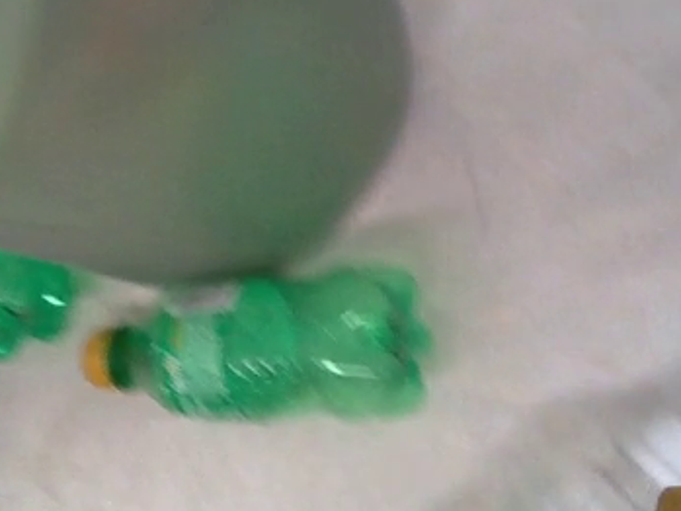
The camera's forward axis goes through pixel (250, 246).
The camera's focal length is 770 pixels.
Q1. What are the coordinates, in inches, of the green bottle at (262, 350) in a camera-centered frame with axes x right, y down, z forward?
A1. (0.2, 1.6, 11.8)

